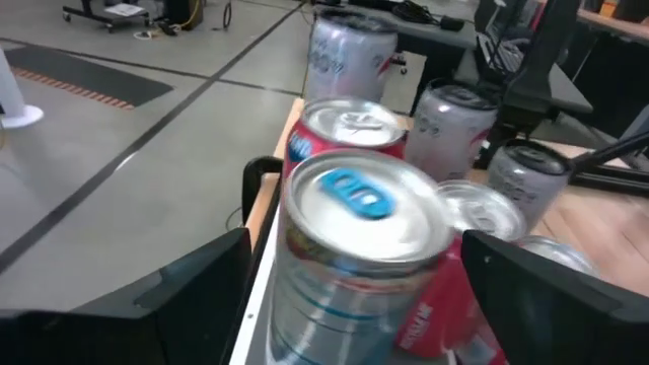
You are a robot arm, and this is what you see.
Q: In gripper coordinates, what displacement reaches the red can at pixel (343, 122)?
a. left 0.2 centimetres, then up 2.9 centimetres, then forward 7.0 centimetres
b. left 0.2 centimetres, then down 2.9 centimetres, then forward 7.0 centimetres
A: a. left 0.2 centimetres, then up 2.9 centimetres, then forward 7.0 centimetres
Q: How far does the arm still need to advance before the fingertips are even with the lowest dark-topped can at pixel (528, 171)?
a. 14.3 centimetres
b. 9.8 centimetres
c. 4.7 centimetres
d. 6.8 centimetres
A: a. 14.3 centimetres
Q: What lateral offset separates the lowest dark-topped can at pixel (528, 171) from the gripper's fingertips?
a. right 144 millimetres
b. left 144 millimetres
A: a. right 144 millimetres
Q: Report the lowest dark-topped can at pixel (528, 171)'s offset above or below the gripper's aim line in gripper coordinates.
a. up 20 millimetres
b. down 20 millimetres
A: b. down 20 millimetres
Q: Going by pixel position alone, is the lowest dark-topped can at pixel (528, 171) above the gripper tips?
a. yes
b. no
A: a. yes
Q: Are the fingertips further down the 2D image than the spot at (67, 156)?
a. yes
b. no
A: a. yes
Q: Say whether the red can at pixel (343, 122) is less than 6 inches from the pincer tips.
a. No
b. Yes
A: b. Yes
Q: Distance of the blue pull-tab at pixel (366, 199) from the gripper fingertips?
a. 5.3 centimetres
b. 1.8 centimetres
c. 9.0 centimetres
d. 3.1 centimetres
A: b. 1.8 centimetres
